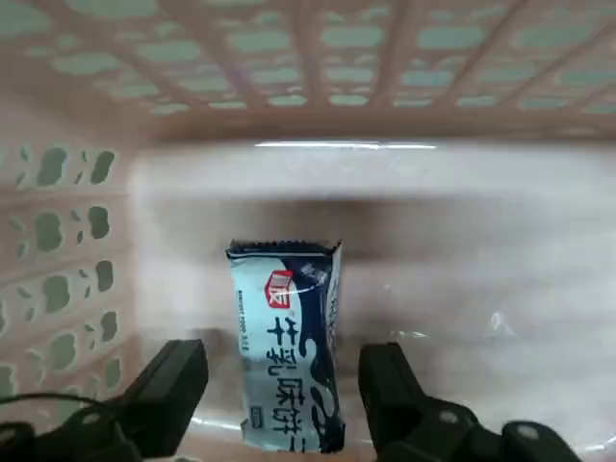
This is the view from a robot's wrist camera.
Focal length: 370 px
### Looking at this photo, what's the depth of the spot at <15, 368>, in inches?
Close to 4.6 in.

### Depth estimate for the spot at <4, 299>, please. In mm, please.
Approximately 112 mm.

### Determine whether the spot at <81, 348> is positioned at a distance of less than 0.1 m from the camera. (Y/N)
N

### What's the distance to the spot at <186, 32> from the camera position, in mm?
Around 81 mm.

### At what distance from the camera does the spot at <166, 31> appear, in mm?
81 mm.

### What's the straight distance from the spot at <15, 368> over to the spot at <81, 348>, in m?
Roughly 0.026 m.

